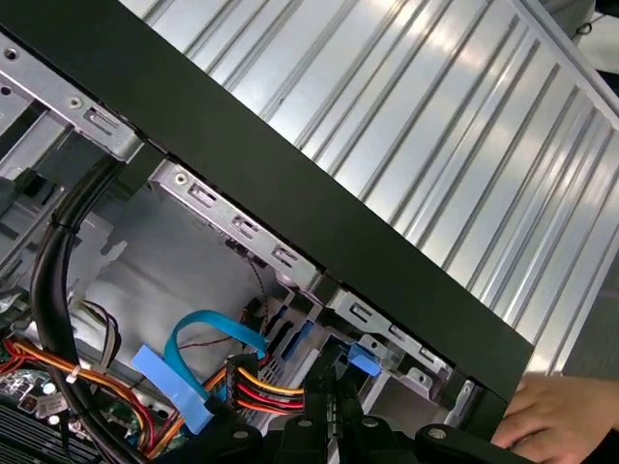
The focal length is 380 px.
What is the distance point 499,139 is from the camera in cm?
43.2

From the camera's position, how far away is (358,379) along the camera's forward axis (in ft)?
0.650

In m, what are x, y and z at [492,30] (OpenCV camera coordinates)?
(0.208, -0.234, 0.429)

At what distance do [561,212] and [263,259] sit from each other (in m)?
0.440

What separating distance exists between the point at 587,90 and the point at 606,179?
11.6 cm

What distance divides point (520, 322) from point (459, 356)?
292mm

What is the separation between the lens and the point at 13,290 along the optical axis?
0.791ft

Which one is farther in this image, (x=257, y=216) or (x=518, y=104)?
(x=518, y=104)

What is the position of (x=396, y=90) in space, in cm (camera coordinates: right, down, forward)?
(8.8, -14.8, 38.7)

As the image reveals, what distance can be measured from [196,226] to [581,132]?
48.1 centimetres

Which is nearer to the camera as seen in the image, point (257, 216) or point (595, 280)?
point (257, 216)

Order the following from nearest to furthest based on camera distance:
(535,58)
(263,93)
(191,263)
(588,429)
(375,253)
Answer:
(375,253) < (191,263) < (263,93) < (588,429) < (535,58)

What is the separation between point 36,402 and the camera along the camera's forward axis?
10.19 inches

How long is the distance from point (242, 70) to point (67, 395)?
0.278 metres

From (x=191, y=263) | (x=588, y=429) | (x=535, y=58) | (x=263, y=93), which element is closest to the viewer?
(x=191, y=263)

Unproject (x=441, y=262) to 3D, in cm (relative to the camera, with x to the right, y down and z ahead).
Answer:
(13.9, 2.8, 40.4)

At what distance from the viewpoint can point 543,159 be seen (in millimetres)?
453

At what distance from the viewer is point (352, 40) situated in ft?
1.217

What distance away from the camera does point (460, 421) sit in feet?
0.663

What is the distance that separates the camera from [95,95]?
0.469 ft

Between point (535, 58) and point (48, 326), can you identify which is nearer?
point (48, 326)

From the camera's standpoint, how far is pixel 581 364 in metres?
1.508

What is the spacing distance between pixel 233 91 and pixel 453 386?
284mm
